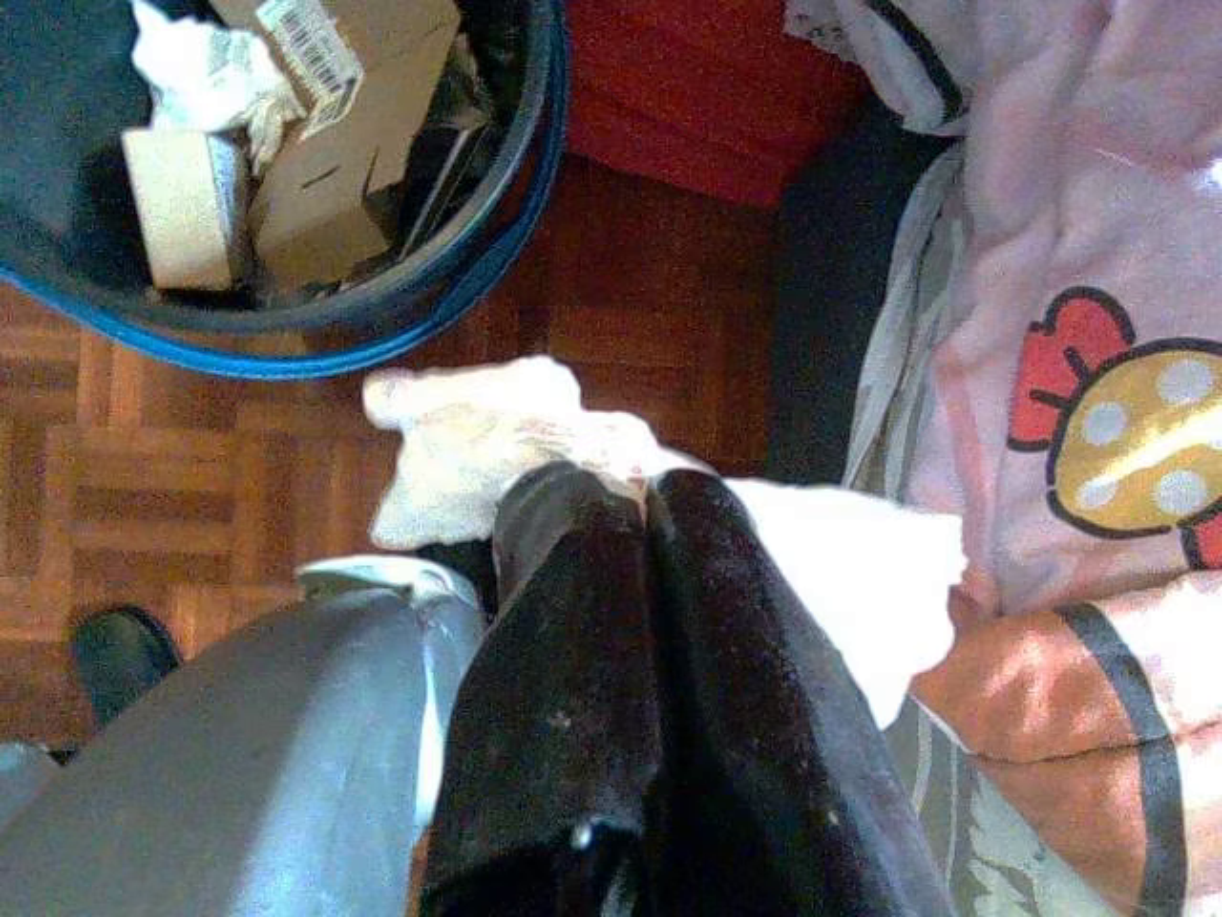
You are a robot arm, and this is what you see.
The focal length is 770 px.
Q: Does the white tissue need moving right or left to be centred horizontally in the frame?
A: right
Q: Picture the camera frozen in place: which way must the cardboard box at pixel 188,172 move to reach the horizontal centre of the image?
A: right
